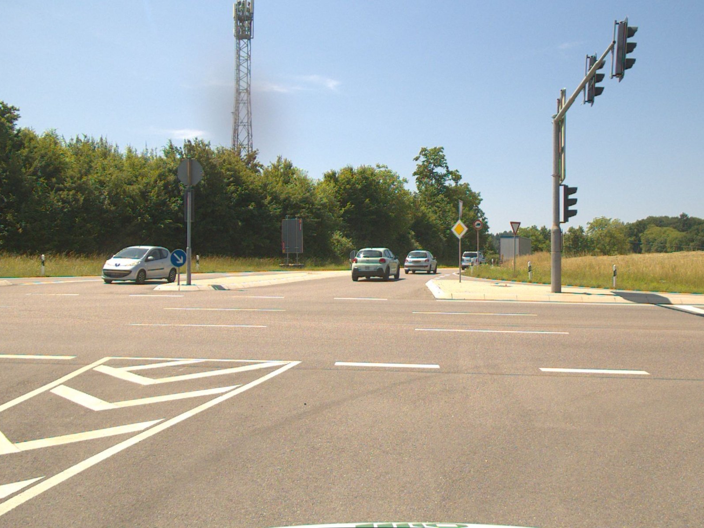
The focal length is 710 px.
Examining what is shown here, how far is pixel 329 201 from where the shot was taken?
239 ft

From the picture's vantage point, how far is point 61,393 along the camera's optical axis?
25.8 ft

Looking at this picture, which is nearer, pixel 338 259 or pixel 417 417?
pixel 417 417

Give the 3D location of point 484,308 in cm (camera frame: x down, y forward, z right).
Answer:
(113, 1906, 357)

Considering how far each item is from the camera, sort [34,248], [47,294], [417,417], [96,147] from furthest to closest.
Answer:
[96,147], [34,248], [47,294], [417,417]

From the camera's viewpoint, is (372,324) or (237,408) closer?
(237,408)

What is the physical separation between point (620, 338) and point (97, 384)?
935cm

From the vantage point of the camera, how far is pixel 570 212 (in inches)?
901

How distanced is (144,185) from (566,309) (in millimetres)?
43194

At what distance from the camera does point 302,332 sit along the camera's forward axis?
536 inches

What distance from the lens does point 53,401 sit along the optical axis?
24.7 ft

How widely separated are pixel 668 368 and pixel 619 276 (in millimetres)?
25913

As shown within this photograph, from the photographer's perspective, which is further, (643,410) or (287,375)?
(287,375)

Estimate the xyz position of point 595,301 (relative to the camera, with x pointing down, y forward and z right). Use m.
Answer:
(1.10, 21.67, 7.50)

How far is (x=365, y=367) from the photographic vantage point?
987cm

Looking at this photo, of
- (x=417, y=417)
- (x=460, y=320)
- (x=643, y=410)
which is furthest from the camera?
(x=460, y=320)

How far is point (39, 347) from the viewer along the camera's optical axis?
11385 millimetres

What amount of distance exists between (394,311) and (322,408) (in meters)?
10.5

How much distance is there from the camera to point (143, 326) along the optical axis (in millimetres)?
14487

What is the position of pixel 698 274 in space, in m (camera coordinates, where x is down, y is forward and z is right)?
(0.48, 32.40, 16.00)

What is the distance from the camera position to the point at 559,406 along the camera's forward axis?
7.47 metres

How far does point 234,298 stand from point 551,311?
916 cm

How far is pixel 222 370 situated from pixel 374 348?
2981 mm
